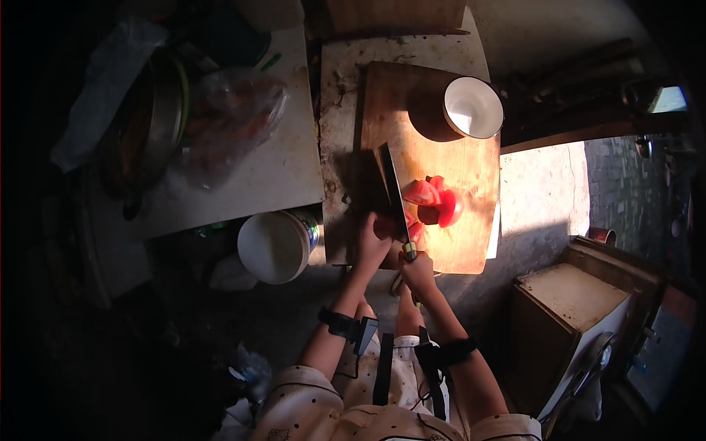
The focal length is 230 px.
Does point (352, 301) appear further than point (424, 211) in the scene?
No

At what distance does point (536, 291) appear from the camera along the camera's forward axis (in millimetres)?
1072

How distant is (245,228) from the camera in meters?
0.96

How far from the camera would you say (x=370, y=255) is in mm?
404

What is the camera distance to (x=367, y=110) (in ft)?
1.46

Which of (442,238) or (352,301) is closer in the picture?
(352,301)

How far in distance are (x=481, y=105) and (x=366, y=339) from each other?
0.54 meters

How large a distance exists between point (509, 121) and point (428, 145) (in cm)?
112.0

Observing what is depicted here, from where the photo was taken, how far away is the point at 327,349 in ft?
1.05

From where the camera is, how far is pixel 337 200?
0.50 metres

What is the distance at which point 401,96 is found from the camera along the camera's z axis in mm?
433

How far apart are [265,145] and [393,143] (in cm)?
27.7

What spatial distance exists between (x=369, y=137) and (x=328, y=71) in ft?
0.68

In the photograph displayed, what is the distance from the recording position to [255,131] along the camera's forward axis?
36.5cm

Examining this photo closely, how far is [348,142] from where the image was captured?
0.48 m

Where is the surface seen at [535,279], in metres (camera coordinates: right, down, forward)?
(1.238, 0.374, 1.224)

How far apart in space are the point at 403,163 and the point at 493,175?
0.23m

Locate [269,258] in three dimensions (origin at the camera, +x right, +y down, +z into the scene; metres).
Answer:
(-0.455, 0.153, 1.051)

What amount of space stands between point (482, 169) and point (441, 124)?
0.475 feet

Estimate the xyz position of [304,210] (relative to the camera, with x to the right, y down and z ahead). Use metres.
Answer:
(-0.290, -0.084, 1.123)

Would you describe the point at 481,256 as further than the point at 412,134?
Yes
